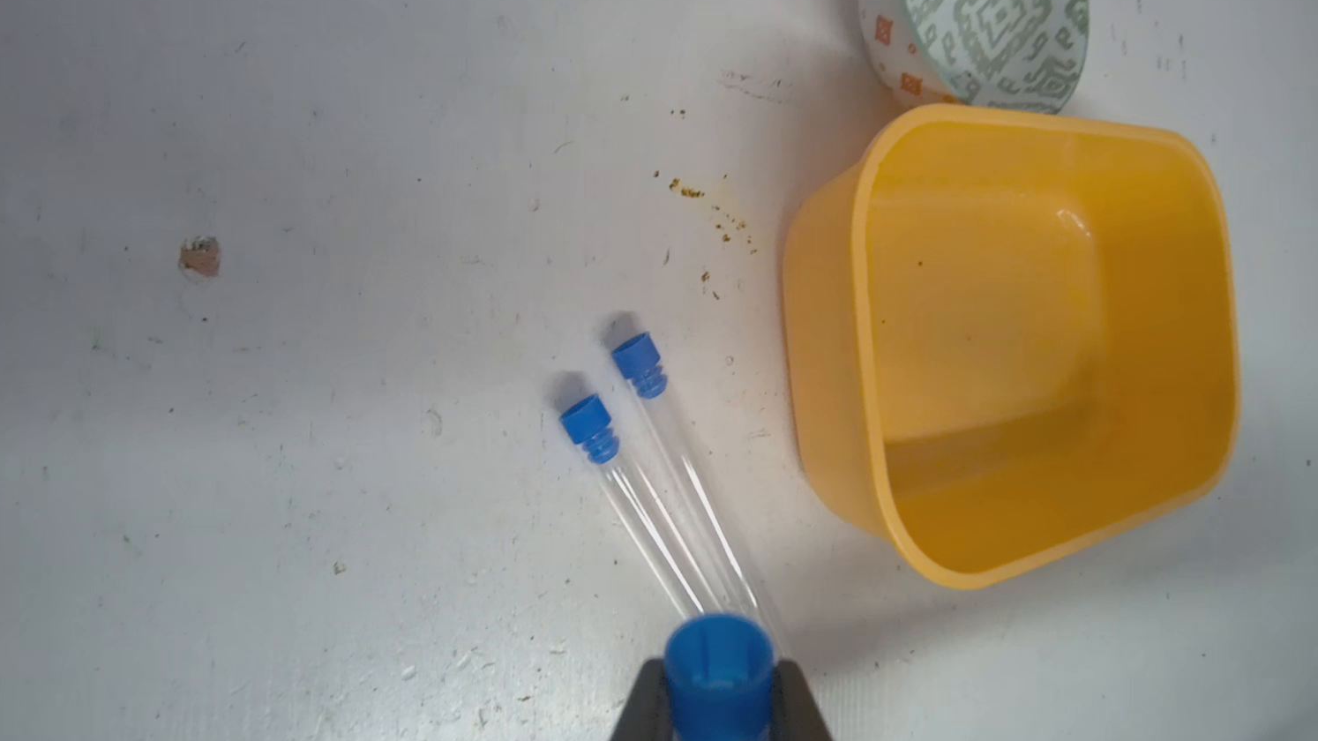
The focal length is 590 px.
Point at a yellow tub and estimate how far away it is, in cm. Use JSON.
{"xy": [1014, 368], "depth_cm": 32.7}
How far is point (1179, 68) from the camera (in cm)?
42.3
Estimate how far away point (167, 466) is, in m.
0.168
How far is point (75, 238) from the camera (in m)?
0.161
